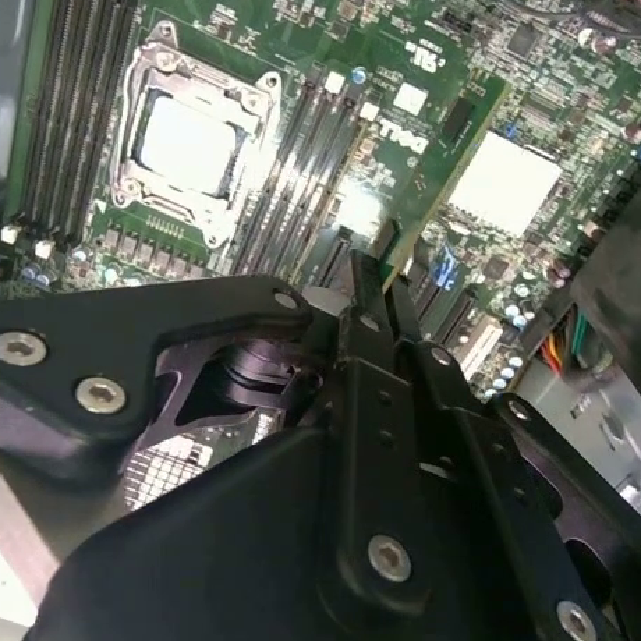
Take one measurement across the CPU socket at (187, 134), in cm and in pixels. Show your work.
Physical size ≈ 8.1 cm
Endpoints: (123, 104), (267, 171)
Size in the image = sqrt((267 - 123)^2 + (171 - 104)^2) = 159 px
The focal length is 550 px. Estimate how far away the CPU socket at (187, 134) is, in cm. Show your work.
Distance = focal length * physical size / size in the image = 550 * 8.1 / 159 = 28.0 cm
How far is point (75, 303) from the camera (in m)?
0.083
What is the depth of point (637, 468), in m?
0.235
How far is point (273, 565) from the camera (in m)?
0.063
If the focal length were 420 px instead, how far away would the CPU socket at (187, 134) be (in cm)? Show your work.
Distance = focal length * physical size / size in the image = 420 * 8.1 / 159 = 21.4 cm
